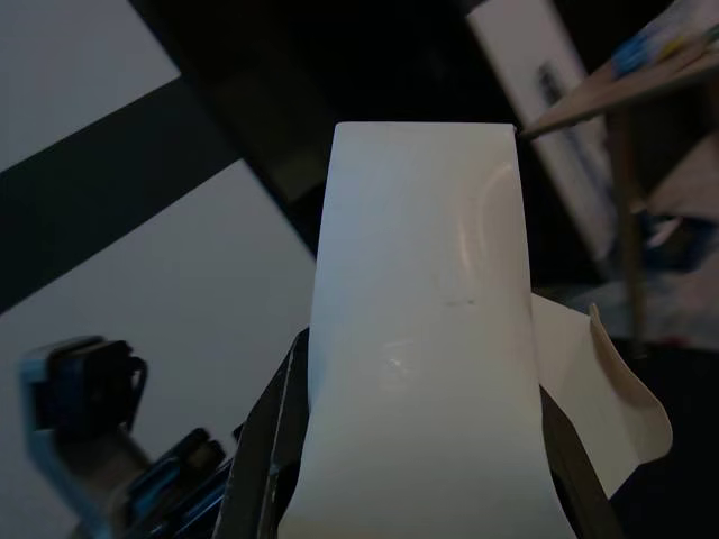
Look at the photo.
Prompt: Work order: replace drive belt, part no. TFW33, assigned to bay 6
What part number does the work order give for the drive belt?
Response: TFW33

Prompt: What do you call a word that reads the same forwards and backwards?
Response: A word that reads the same in both directions is called a palindrome.

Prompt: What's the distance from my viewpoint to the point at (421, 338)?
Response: Approximately 6.9 centimeters.

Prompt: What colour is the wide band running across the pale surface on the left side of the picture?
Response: The band is dark grey, close to black.

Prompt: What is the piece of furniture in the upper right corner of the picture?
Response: A wooden table

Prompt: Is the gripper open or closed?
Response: Can't tell; its jaws aren't clearly visible

